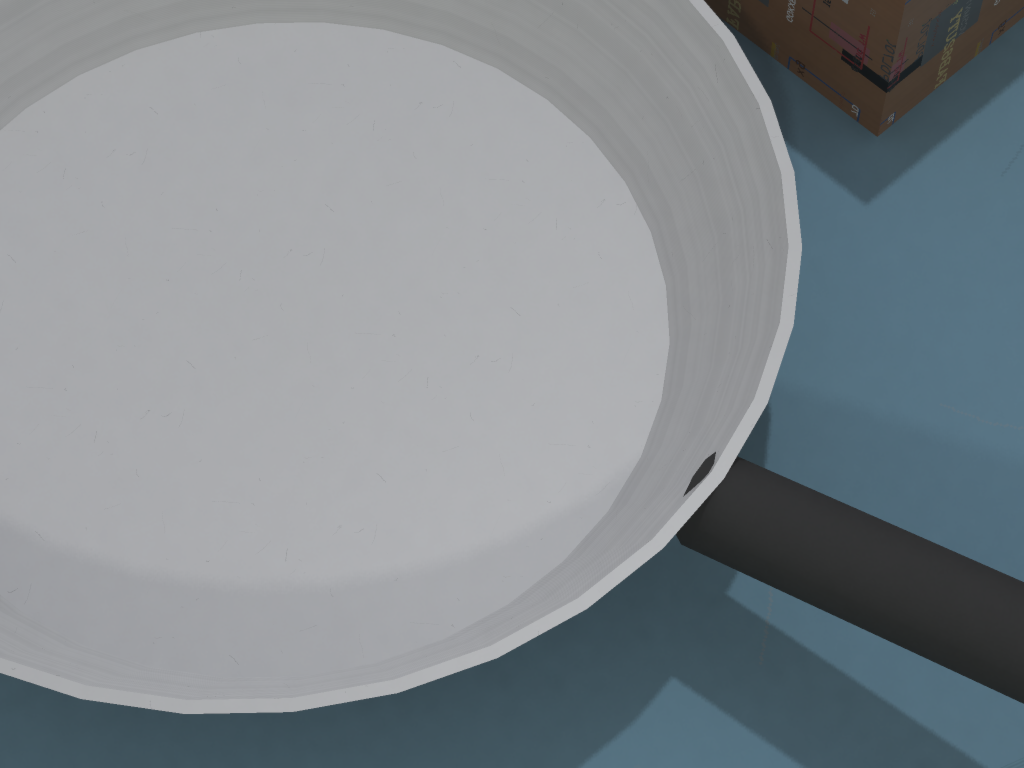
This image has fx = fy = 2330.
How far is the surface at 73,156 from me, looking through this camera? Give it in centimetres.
58.1 centimeters

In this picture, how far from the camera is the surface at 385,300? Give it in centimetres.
55.7 centimeters

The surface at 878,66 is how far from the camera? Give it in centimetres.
56.8 centimeters

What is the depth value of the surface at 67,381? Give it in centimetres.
54.5 centimeters

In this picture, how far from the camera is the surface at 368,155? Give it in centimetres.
58.1 centimeters

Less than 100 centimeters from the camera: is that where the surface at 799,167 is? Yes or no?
yes

